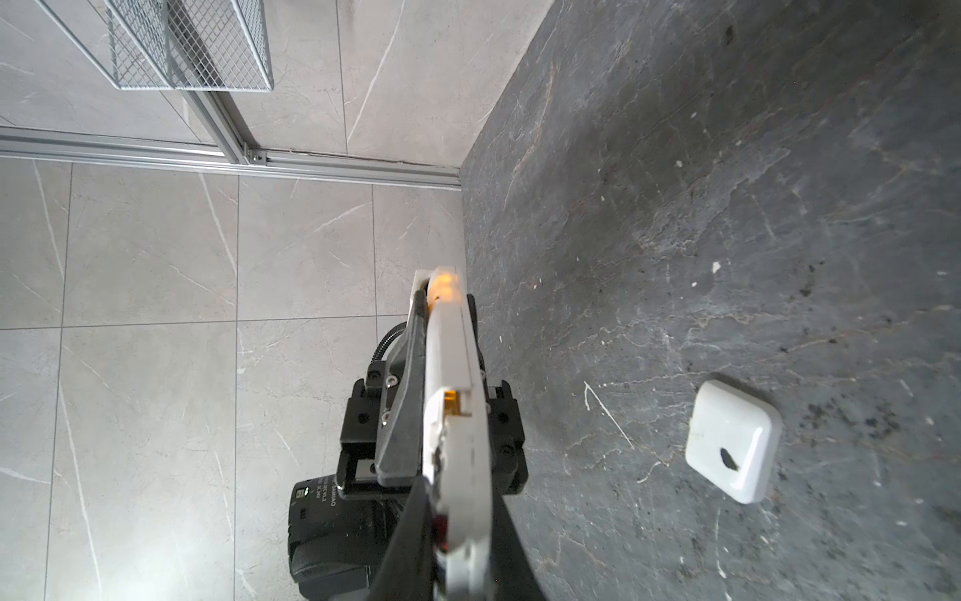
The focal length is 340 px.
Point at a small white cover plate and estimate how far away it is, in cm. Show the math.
Location: (736, 422)
Edge pixels: (720, 488), (743, 393)
Size in pixels = sqrt((743 - 720)^2 + (488 - 393)^2) = 98 px
Real size: about 5.3 cm
Depth = focal length * real size / size in pixels = 340 * 5.3 / 98 = 18.4 cm
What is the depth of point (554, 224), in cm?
36.5
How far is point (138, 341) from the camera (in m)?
0.578
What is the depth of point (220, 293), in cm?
62.0
